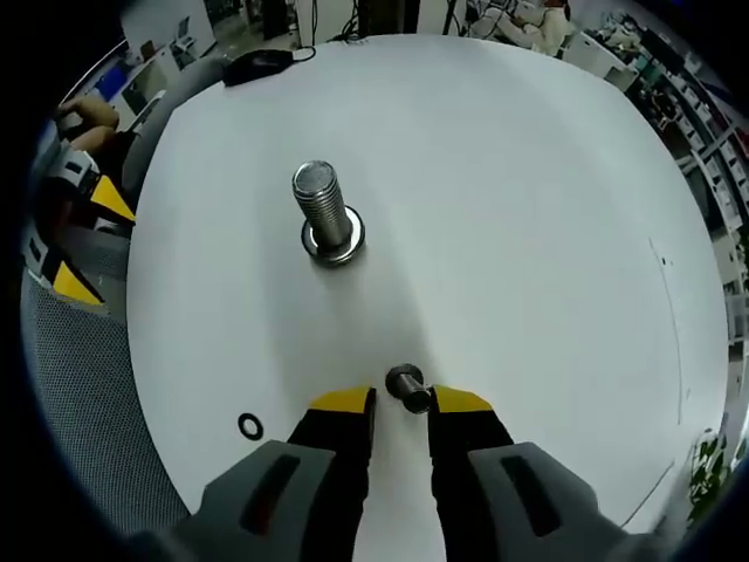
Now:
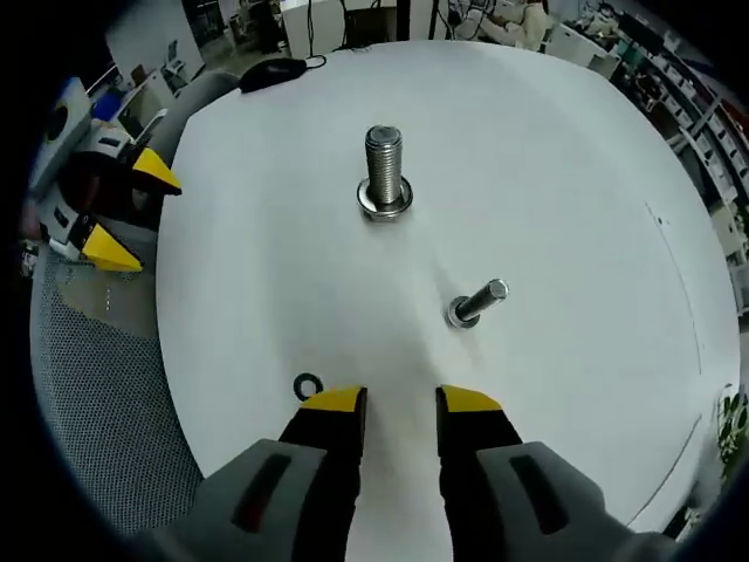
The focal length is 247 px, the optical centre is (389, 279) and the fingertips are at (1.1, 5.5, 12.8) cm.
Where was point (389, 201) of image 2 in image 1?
[336, 245]
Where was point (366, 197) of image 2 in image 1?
[312, 238]
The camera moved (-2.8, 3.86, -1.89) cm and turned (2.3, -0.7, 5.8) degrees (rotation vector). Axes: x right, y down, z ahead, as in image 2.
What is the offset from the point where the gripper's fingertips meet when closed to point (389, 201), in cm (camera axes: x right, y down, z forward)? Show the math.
Same point in image 1: (336, 245)
Lens distortion: small
Corrected for the turn = (336, 245) rotated by (-2.3, 0.7, -5.8) degrees = (337, 260)
Shift in y = 260 - 201 = 59 px
Pixels from centre = 260 - 279 = -19 px
Depth = (focal length · move down - pixels from centre · move ahead) / shift = (247 · 3.86 - (-19) · (-1.89)) / 59 = (953.42 - 35.91) / 59 = 917.51 / 59 = 15.6 cm
Right of the camera = (x - centre x) · depth / focal length = (389 - 389) · 15.6 / 247 = 0.0 cm
Down from the camera = (y - centre y) · depth / focal length = (201 - 279) · 15.6 / 247 = -4.9 cm
Offset = (right, down, depth) - fingertips = (0.0, -4.9, 15.6) - (1.1, 5.5, 12.8) = (-1.1, -10.4, 2.8) cm
Between the fingers? no
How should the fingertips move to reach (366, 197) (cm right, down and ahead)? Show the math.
Same point in image 1: (312, 238)
Lens distortion: small
Corrected for the turn = (312, 238) rotated by (-2.3, 0.7, -5.8) degrees = (312, 256)
Shift in y = 256 - 197 = 59 px
Pixels from centre = 256 - 279 = -23 px
Depth = (focal length · move down - pixels from centre · move ahead) / shift = (247 · 3.86 - (-23) · (-1.89)) / 59 = (953.42 - 43.47) / 59 = 909.95 / 59 = 15.4 cm
Right of the camera ≈ -1.5 cm
Down from the camera ≈ -5.3 cm
Offset = (right, down, depth) - fingertips = (-1.5, -5.3, 15.4) - (1.1, 5.5, 12.8) = (-2.6, -10.8, 2.6) cm
Between the fingers? no
